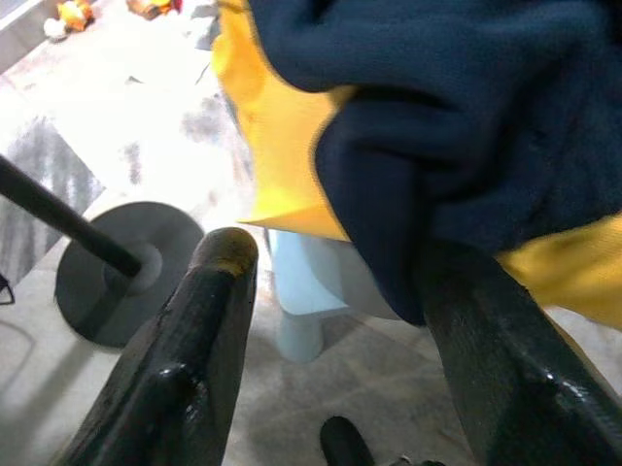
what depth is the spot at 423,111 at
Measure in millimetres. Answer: It's roughly 71 millimetres from the lens.
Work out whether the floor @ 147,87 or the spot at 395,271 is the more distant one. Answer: The floor @ 147,87 is the farther one.
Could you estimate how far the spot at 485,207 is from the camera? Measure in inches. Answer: The camera is 3.5 inches from the spot at 485,207.
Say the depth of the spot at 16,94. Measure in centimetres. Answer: That's 94.5 centimetres.
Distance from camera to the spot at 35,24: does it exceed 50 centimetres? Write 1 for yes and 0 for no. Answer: 1
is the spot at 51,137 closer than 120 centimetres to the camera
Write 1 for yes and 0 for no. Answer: 1
